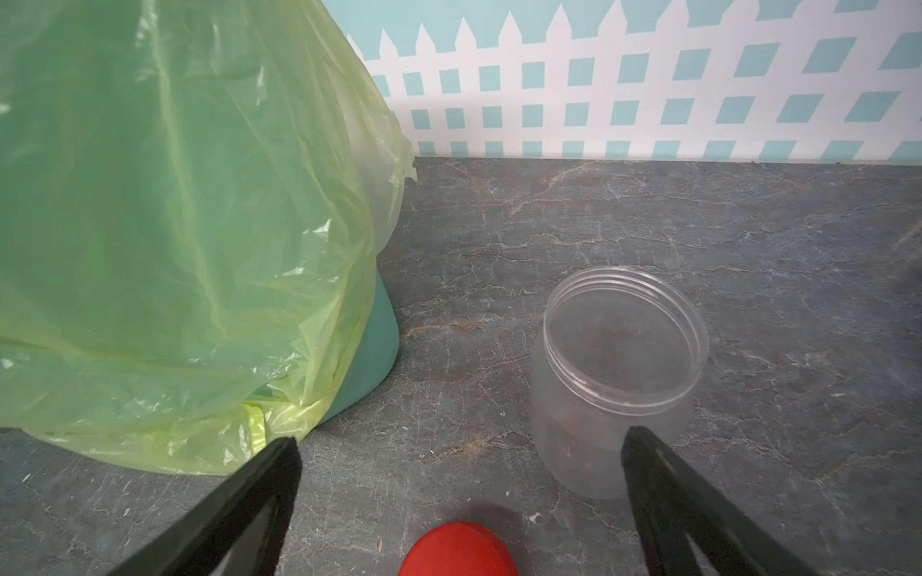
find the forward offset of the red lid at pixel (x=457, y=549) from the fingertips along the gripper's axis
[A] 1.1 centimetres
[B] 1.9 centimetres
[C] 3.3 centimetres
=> C
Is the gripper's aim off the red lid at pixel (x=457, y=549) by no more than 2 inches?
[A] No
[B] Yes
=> A
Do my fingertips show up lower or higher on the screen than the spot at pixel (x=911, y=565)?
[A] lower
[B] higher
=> B
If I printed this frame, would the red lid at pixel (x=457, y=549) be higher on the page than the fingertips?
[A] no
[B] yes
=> A
